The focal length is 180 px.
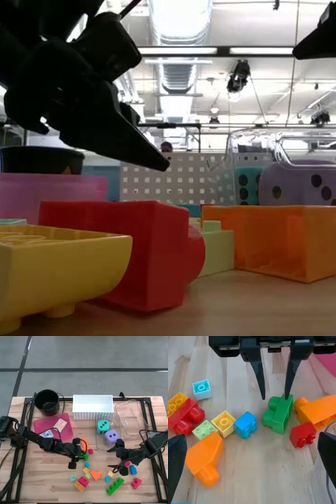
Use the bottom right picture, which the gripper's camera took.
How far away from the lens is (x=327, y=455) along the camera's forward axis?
0.102 meters

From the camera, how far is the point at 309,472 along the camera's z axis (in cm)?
27.4

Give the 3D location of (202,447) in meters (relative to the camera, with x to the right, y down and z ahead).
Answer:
(-0.073, 0.039, 0.266)

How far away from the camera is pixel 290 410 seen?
31.6 cm

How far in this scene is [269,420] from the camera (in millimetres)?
295

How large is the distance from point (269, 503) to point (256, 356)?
0.658 ft

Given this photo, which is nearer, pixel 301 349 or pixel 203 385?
pixel 301 349

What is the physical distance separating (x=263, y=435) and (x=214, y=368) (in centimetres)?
20.5

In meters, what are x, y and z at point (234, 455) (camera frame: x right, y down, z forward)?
(-0.029, 0.055, 0.290)

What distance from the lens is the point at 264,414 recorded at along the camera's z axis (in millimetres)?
309

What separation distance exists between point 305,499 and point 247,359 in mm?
211

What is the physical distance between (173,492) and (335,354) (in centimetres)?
36.4

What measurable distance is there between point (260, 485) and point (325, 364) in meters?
0.284

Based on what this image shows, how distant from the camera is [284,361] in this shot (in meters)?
0.416

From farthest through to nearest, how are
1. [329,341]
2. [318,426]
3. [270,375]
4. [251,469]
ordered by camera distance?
1. [270,375]
2. [318,426]
3. [251,469]
4. [329,341]

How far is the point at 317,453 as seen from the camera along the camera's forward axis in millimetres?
290

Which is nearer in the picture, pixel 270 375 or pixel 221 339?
pixel 221 339

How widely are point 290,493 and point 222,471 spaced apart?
0.332ft

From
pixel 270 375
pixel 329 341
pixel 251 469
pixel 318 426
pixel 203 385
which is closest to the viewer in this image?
pixel 329 341

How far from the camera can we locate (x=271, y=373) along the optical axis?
0.395m

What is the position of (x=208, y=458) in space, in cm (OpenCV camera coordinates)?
(-6.2, 5.4, 25.6)

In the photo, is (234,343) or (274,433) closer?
(234,343)

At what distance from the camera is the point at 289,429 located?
1.033ft
